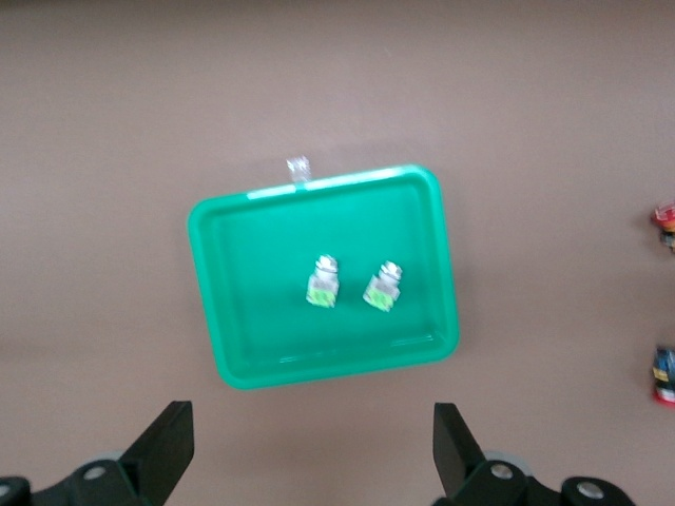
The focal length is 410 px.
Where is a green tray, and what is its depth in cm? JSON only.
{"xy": [258, 241], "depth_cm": 56.2}
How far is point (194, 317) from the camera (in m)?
0.58
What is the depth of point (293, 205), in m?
0.56
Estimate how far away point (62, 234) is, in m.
0.57
